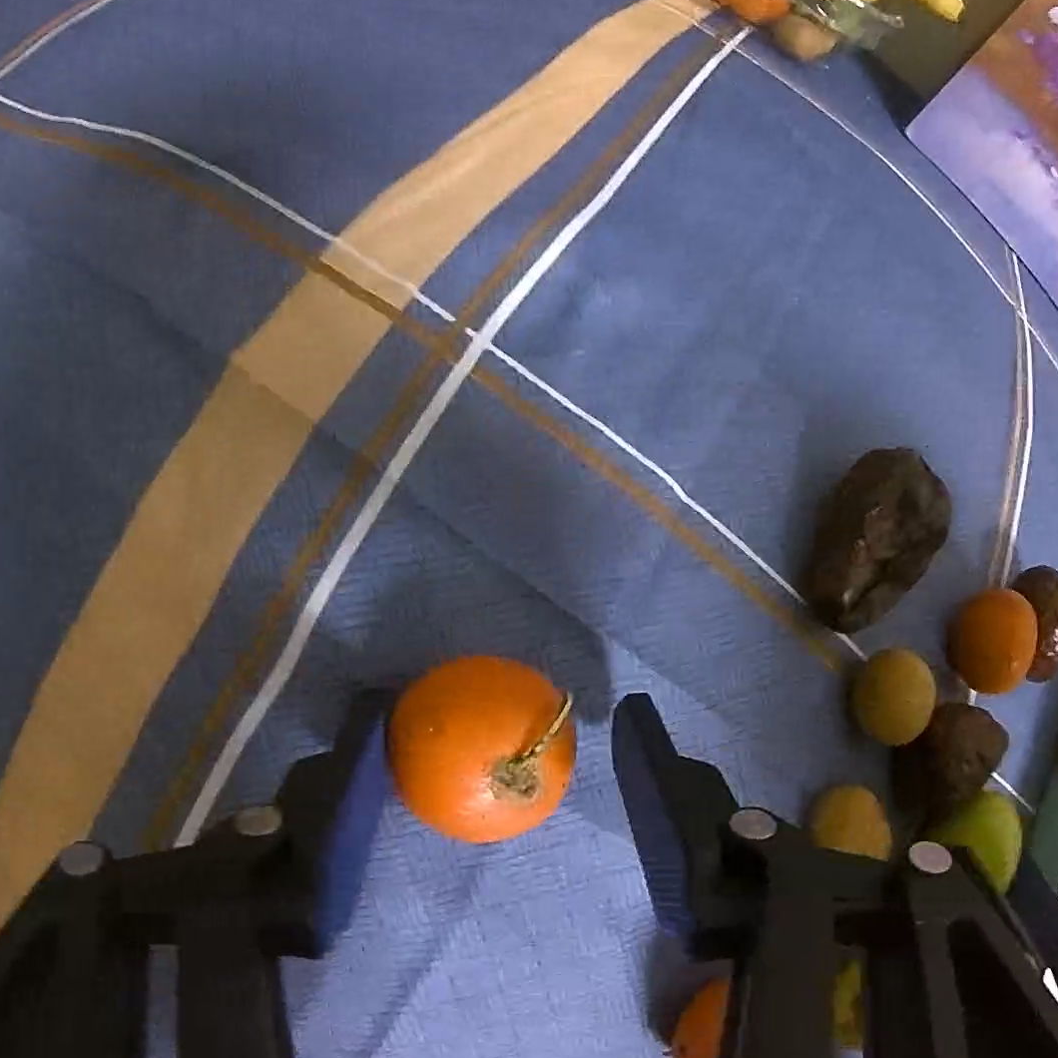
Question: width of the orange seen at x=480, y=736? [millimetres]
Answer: 32 mm

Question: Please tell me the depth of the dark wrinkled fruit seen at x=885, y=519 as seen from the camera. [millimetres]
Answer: 130 mm

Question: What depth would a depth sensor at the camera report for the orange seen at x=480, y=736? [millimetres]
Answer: 97 mm

